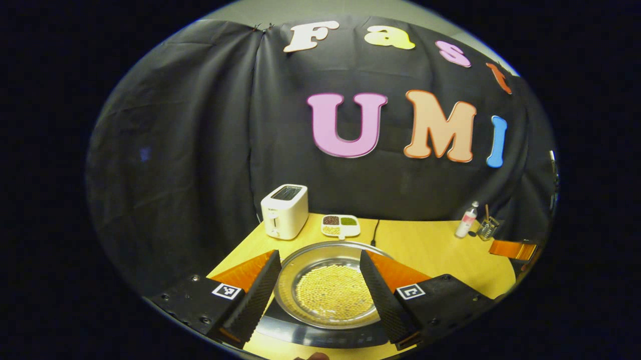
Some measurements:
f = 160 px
[request] Camera-to-point at (405, 83) range?
[reply] 45.6 cm.
[request] Tell me how far into the scene the point at (408, 246) sits, measured from the camera.
[reply] 48.8 cm.
[request] I want to know how far the point at (385, 101) is from the camera.
[reply] 50.6 cm.
[request] How far off is the point at (285, 110) from the point at (318, 91)?
[reply] 17.3 cm.
